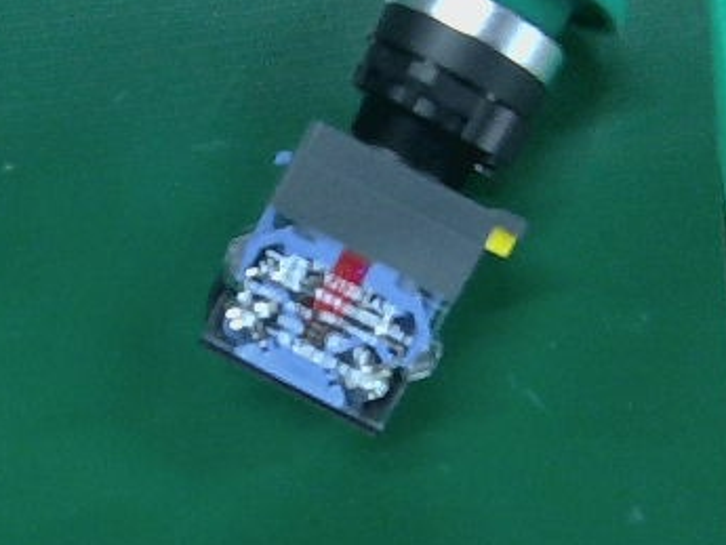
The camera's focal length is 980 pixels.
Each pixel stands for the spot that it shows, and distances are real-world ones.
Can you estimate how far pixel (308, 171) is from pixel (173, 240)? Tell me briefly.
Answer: Close to 3.4 cm.
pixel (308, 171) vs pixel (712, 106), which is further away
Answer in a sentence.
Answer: Pixel (712, 106) is further.
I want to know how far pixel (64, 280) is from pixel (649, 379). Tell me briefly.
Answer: Looks like 10.5 cm.
